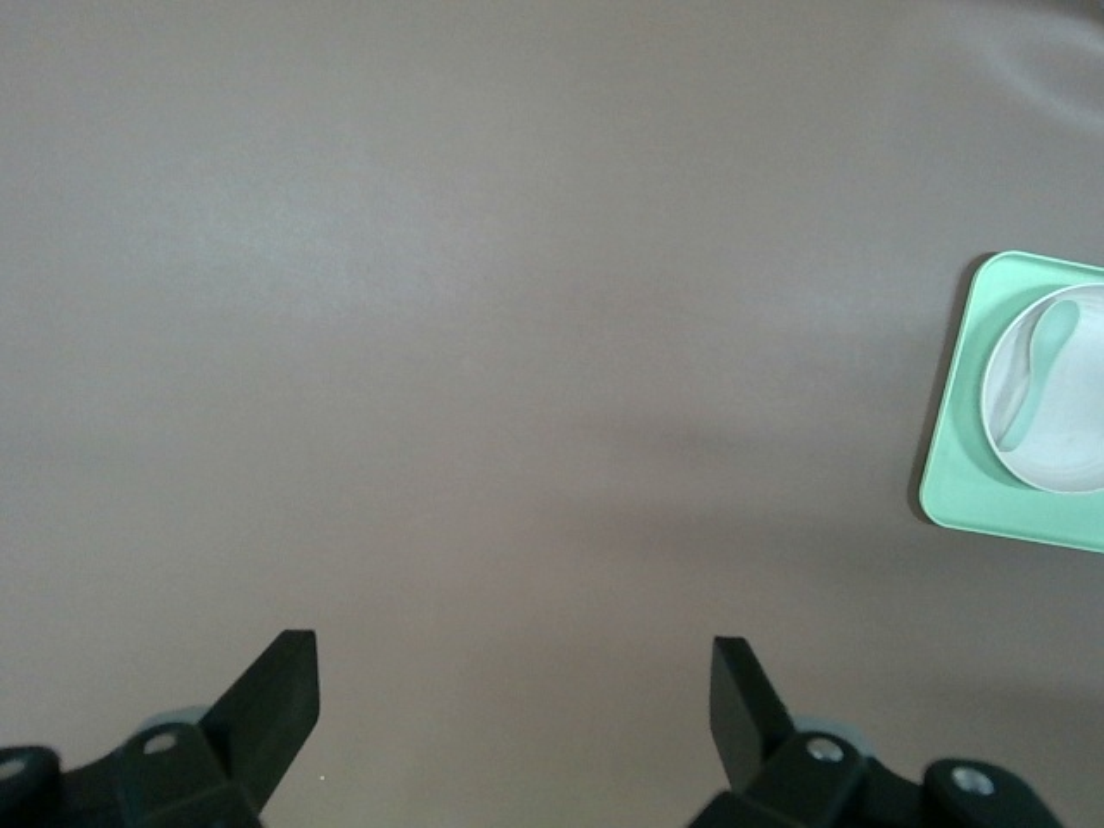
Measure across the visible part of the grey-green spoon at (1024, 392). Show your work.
True size ~ 14.9 cm
Opposite edges: (1000, 448), (1066, 300)
Apparent size = sqrt((1066 - 1000)**2 + (448 - 300)**2) = 162 px
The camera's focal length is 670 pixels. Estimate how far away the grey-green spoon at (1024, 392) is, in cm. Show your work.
Depth = focal length * true size / apparent size = 670 * 14.9 / 162 = 61.6 cm
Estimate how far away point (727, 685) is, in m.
0.136
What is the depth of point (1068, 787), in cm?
70.2
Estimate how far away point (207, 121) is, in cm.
57.3
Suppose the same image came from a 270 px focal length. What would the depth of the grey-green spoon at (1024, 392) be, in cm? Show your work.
Depth = focal length * true size / apparent size = 270 * 14.9 / 162 = 24.8 cm
